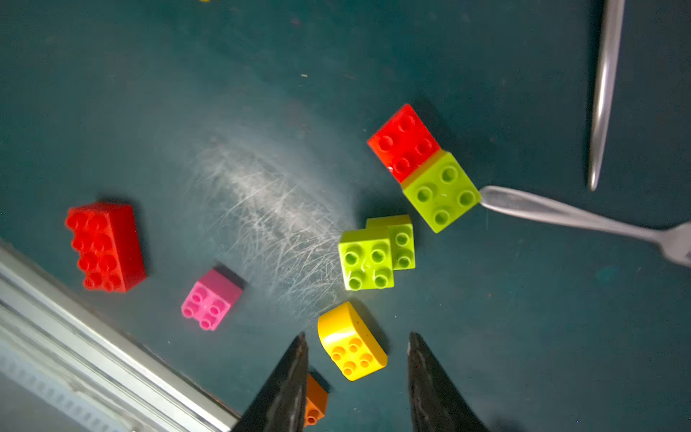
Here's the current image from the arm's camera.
In the picture from the camera on the wrist, what's the up/down difference between the lime green square four-stud brick at <441, 191> and the gripper's direction line (centimeters)? Roughly is fine. 4 cm up
How should the TCP move, along its own three axes, to reach the shiny metal fork (centimeters)? Roughly is fine. 14 cm to the right, 1 cm up, 8 cm forward
Please say if the lime green square four-stud brick at <441, 191> is on the left or right of the tool. Right
Figure out the distance from the fingertips to the small orange brick at <315, 402>. (Unit: centimeters) Roughly is fine. ~16 cm
What movement along the gripper's own three axes takes its tips to the red square four-stud brick at <403, 141> (centimeters)? Roughly is fine. 3 cm to the right, 6 cm up, 8 cm forward
Tell me the sideways offset of the long red eight-stud brick at <107, 247> relative to the end effector. (Unit: centimeters) Roughly is fine. 19 cm to the left
Is 8 cm more than the distance from the fingertips to the pink square brick at <209, 299>? Return a boolean. False
